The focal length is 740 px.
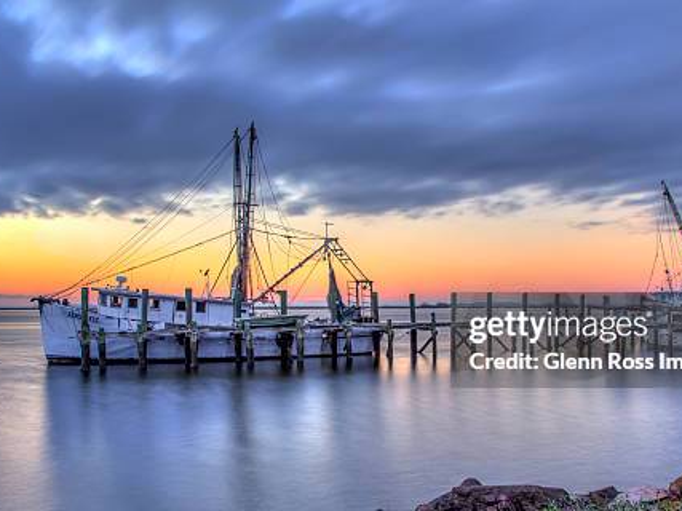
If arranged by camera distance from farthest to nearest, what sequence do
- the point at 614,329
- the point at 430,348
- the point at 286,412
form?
the point at 430,348 → the point at 614,329 → the point at 286,412

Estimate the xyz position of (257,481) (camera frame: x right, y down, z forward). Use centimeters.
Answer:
(-198, 539, 1766)

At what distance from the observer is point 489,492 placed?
1204 centimetres

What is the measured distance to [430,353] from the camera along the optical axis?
200 feet

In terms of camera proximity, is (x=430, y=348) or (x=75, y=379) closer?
(x=75, y=379)

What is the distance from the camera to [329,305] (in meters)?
49.3

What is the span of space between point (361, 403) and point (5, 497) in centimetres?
1652

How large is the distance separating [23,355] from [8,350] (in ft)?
27.0

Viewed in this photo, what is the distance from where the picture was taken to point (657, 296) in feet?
249

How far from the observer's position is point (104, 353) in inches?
1606

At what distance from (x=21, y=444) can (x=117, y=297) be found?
20837 millimetres

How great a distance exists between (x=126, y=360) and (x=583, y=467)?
31.4m

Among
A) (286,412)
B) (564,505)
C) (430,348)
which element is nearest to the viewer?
(564,505)

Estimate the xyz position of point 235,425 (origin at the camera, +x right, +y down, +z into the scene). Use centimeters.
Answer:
(-364, 588, 2563)

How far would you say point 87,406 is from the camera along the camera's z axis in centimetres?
2979

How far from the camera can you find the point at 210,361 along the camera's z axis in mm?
45473

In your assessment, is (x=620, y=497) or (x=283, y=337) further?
(x=283, y=337)

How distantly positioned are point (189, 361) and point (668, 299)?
4979 centimetres

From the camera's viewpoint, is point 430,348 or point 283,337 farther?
point 430,348

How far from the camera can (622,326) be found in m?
56.1

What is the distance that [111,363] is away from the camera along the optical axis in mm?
44010

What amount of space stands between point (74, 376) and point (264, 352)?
11198 millimetres

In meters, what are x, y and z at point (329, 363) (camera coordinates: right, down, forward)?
(-0.71, 6.91, 47.38)
